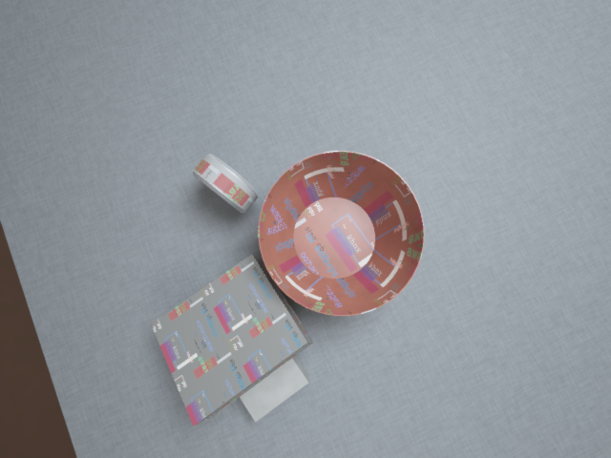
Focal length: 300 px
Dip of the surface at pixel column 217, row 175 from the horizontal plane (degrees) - 0°
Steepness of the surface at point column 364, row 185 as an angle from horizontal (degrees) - 63°
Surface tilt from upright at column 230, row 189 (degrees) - 59°
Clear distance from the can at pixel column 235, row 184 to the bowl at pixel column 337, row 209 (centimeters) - 3cm
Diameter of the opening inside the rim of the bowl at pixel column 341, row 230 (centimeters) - 19cm
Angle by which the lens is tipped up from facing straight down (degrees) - 7°
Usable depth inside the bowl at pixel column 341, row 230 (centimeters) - 8cm
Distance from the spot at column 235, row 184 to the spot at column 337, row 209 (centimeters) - 15cm
